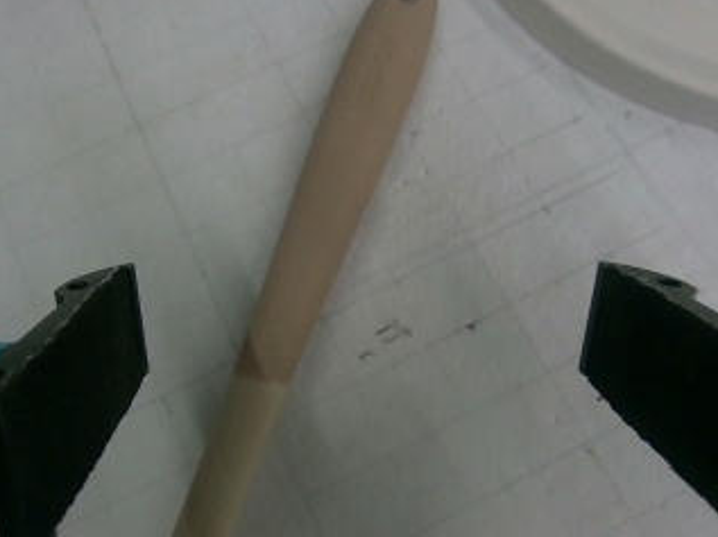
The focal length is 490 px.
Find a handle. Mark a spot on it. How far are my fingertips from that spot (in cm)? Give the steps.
Where the fingertips would meet: pixel (348, 293), depth ≈ 11.2 cm
Handle: pixel (329, 209), depth ≈ 12.6 cm
Forward = object depth - fingertip depth = 12.6 - 11.2 = 1.4 cm
Right of the fingertips ≈ -0.4 cm
Down from the fingertips ≈ -2.0 cm
Distance = √(forward² + right² + down²) = √(1.4² + (-0.4)² + (-2.0)²) = 2.5 cm
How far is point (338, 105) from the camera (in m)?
0.14
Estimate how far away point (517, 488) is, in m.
0.12
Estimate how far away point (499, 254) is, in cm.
13.6
